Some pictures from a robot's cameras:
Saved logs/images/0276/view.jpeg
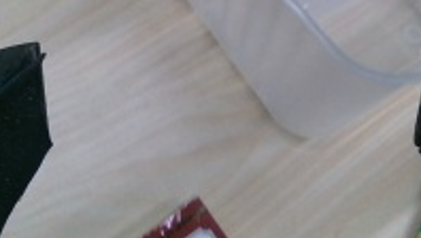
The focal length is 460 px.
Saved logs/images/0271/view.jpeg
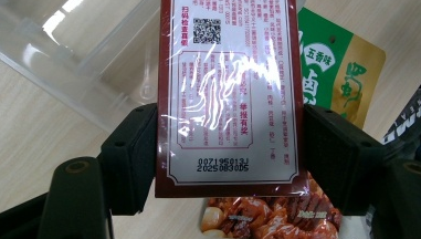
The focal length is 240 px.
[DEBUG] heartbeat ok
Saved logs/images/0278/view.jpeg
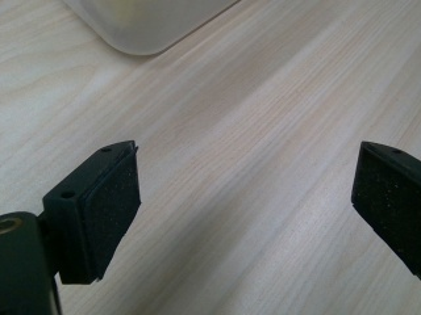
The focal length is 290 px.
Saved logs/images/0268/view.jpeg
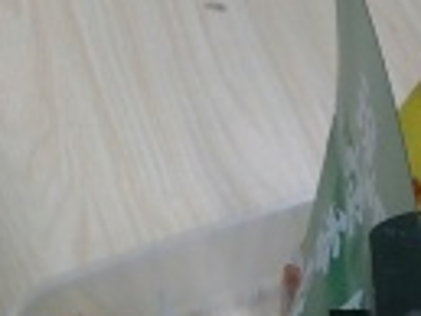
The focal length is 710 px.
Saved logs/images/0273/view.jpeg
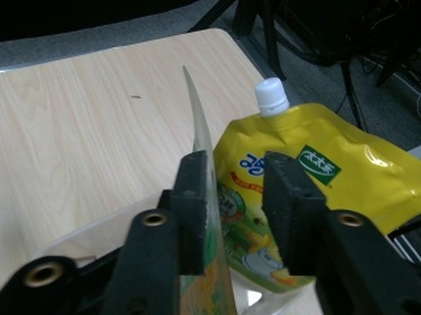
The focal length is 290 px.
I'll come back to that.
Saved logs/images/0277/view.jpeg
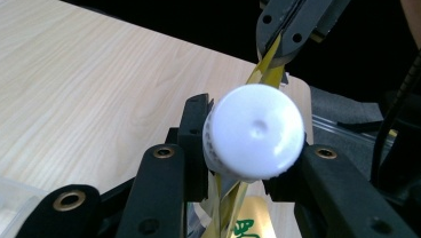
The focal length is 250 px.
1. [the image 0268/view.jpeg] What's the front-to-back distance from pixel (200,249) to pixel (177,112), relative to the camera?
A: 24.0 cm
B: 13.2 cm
B
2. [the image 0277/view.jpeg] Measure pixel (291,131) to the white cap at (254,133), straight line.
1.1 cm
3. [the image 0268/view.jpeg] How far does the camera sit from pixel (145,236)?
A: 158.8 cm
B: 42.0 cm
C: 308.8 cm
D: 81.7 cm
B
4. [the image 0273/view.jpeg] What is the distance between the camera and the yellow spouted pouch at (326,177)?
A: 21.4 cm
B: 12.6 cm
A
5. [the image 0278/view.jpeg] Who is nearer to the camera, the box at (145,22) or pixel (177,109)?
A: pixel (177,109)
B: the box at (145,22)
B
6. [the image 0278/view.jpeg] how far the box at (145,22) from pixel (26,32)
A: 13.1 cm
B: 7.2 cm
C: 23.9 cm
B
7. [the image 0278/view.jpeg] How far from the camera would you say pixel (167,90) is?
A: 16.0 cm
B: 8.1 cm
A
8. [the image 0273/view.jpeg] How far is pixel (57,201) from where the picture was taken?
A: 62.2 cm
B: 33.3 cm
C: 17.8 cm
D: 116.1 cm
B
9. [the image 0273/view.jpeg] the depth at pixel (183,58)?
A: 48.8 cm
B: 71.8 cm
A
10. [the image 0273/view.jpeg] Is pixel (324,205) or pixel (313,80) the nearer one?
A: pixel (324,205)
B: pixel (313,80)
A
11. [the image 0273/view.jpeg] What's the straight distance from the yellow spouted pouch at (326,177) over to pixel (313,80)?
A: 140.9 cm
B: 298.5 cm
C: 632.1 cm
A
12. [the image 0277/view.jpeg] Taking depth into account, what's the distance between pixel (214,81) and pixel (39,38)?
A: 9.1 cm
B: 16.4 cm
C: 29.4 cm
C
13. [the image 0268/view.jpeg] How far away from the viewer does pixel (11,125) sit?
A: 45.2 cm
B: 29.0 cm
A
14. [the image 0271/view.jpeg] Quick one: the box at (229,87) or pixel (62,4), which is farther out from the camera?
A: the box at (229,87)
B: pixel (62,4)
B
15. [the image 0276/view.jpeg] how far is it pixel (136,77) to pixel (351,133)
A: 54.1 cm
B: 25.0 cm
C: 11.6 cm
C
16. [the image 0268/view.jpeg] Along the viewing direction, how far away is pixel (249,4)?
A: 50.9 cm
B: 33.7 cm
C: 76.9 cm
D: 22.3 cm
A
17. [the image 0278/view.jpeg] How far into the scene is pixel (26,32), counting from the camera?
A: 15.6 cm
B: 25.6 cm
A
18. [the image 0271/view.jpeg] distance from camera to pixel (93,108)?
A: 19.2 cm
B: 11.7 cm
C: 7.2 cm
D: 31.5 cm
B
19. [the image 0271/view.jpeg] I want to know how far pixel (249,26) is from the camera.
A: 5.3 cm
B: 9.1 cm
B
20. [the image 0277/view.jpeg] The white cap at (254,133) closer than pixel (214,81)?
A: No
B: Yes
B
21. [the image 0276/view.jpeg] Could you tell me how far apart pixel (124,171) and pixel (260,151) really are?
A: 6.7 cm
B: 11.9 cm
A
